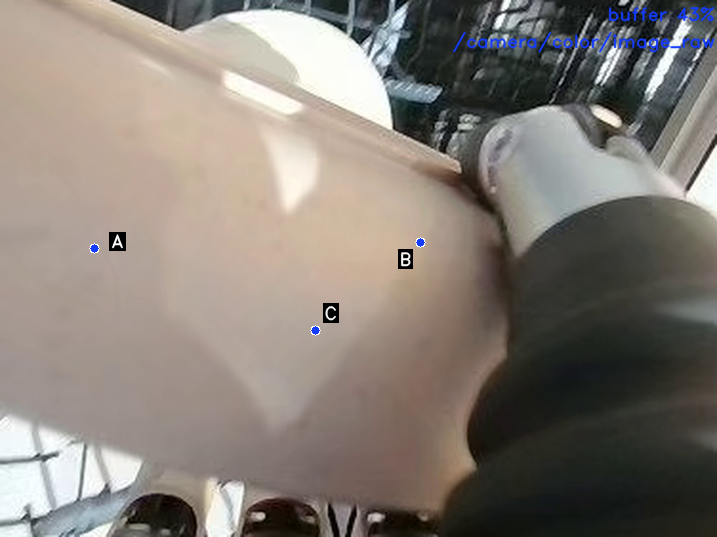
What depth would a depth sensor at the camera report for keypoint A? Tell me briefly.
Approximately 73 millimeters.
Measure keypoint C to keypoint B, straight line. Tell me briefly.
Roughly 19 millimeters in a straight line.
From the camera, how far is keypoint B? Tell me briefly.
Close to 83 millimeters.
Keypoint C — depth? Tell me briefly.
Maybe 80 millimeters.
